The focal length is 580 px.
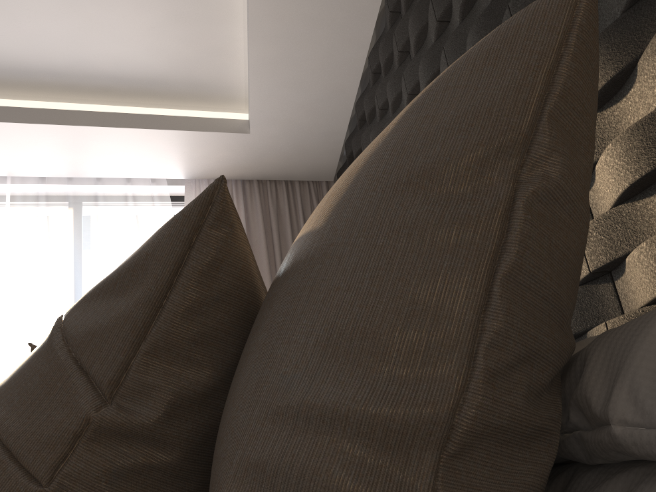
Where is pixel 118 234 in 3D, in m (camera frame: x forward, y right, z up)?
(3.48, -1.18, 0.07)

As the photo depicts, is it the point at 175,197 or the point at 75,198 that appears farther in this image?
the point at 175,197

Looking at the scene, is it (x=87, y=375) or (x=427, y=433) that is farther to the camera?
(x=87, y=375)

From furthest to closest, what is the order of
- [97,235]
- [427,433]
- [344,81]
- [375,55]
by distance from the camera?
[97,235] > [344,81] > [375,55] > [427,433]

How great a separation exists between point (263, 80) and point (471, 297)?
262 centimetres

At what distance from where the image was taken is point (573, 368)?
0.50 metres

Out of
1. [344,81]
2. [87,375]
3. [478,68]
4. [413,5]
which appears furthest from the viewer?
[344,81]

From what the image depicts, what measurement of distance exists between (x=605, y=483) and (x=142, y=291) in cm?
45

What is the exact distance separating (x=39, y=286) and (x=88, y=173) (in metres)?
0.67

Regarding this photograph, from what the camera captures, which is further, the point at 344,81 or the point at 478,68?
the point at 344,81

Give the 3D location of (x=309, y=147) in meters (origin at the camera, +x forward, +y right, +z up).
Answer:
(3.53, -0.11, 0.59)

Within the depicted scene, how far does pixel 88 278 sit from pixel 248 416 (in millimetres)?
3150

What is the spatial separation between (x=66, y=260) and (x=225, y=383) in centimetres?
303

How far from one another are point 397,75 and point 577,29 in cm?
198

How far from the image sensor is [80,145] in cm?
322

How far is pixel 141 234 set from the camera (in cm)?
354

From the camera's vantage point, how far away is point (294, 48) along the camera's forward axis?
8.78ft

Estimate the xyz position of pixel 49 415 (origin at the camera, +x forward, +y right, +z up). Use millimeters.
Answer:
(595, -264, -162)

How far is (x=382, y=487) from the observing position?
1.26 feet

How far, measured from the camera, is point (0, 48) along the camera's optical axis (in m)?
2.75

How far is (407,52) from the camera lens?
2305 millimetres

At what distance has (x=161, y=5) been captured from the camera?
2.60m

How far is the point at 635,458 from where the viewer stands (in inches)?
16.6
